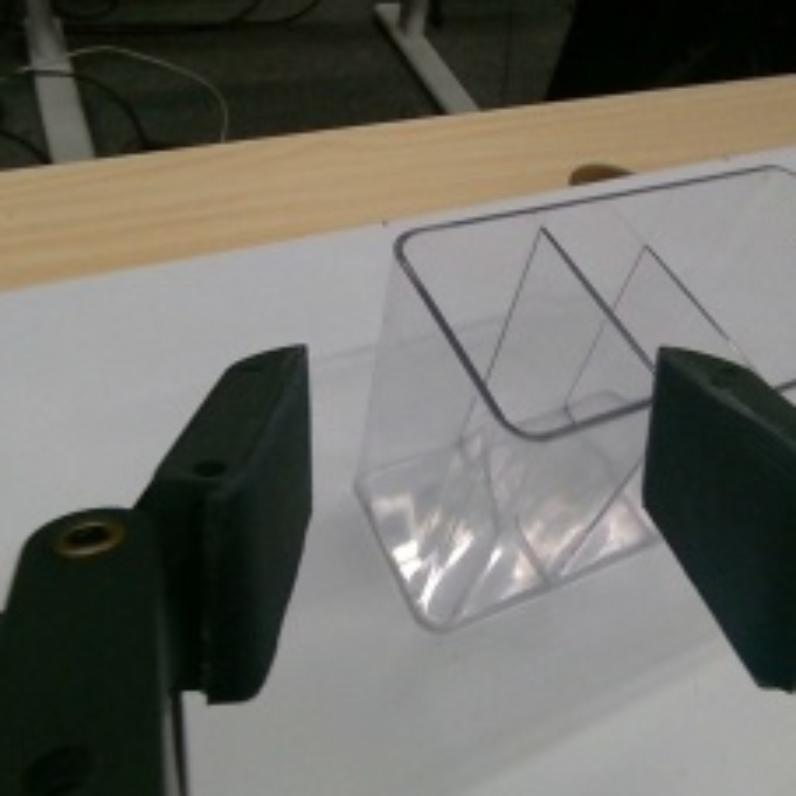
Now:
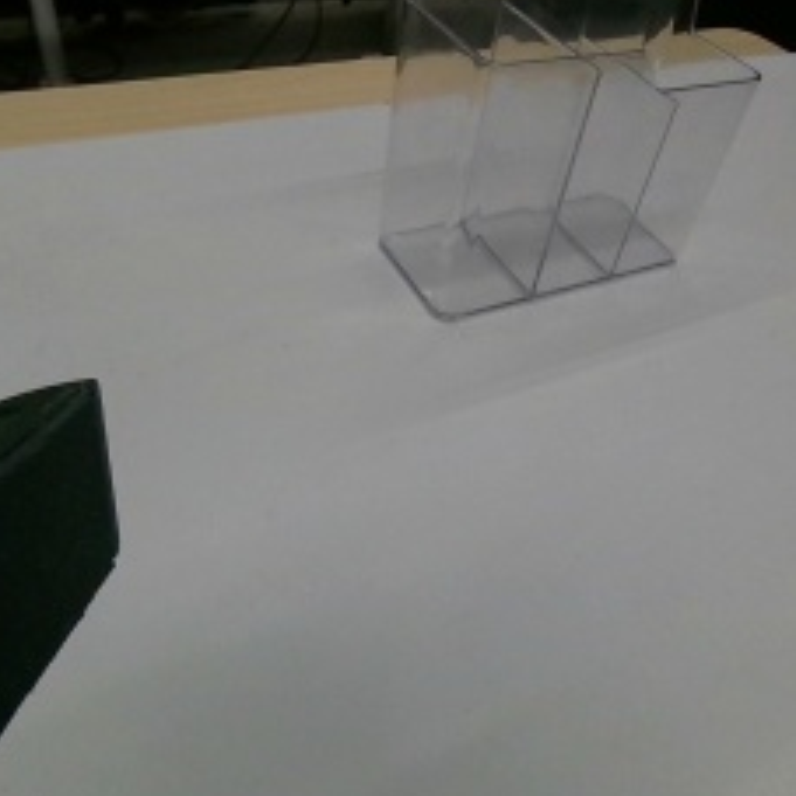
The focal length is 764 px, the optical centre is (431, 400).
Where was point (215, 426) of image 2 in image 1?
out of view
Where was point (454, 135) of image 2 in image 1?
[457, 466]
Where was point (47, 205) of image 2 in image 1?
out of view
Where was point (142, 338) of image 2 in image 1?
hidden
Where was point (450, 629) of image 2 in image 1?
out of view
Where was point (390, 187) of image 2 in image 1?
[373, 445]
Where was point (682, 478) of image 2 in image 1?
out of view
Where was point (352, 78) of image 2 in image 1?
[348, 161]
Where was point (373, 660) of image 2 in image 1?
out of view
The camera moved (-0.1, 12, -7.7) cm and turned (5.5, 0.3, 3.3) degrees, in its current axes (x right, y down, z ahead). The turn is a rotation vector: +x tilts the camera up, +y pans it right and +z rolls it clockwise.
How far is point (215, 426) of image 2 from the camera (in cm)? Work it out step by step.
Match in image 1: out of view, so can't triangulate
Depth by eye: about 24.6 cm
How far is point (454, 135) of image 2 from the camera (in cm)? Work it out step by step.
Match in image 1: (457, 466)
Lens distortion: small
Corrected for the turn = (457, 466) rotated by (-5.5, -0.3, -3.3) degrees = (459, 539)
Disparity in y = 539 - 135 = 404 px
Pixels from centre = 539 - 400 = 139 px
Depth = (focal length * move down - pixels from centre * move ahead) / disparity = (764 * 12 - 139 * (-7.7)) / 404 = (9168 - (-1070.3)) / 404 = 10238.3 / 404 = 25.3 cm
